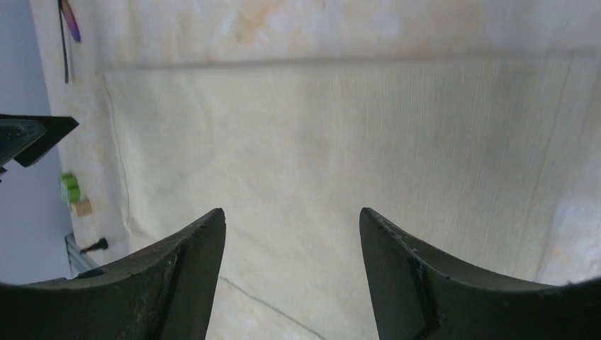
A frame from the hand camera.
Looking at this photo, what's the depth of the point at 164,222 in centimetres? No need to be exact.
42 cm.
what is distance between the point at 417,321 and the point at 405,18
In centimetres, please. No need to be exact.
17 cm.
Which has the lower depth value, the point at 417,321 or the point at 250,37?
The point at 417,321.
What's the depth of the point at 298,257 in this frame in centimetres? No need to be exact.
27 cm.
